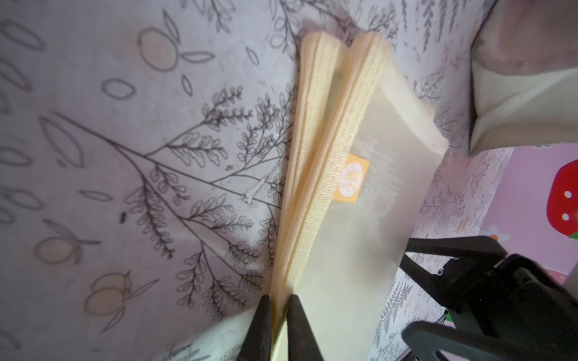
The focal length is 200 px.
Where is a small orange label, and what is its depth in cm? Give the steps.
Pixel: (356, 167)
Edge pixels: (343, 201), (359, 157)
Span in the image = sqrt((359 - 343)^2 + (201 - 157)^2) = 47 px
True span: about 2.3 cm
Distance = focal length * true span / span in the image = 200 * 2.3 / 47 = 9.8 cm
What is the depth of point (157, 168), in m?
0.06
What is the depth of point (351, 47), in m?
0.09
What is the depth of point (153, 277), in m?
0.07
